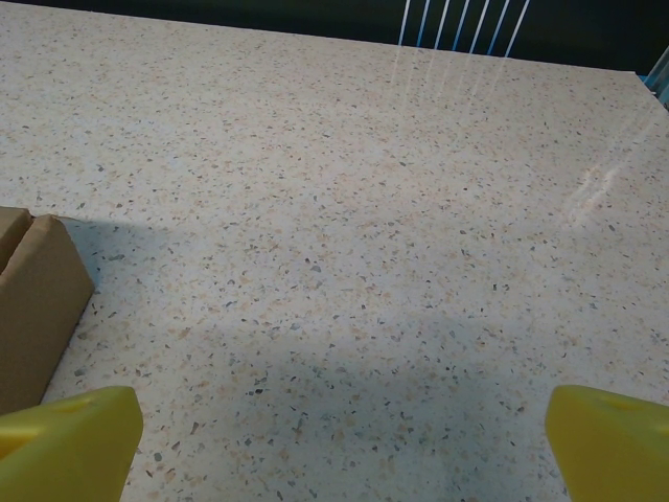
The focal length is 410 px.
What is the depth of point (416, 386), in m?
0.177
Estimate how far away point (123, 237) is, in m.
0.215
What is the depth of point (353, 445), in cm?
16.0
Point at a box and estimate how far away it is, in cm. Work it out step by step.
Pixel: (45, 281)
Edge pixels: (46, 215), (46, 386)
Apparent size = 386 - 215 = 171 px
Physical size ≈ 6.8 cm
Depth = focal length * physical size / apparent size = 410 * 6.8 / 171 = 16.3 cm
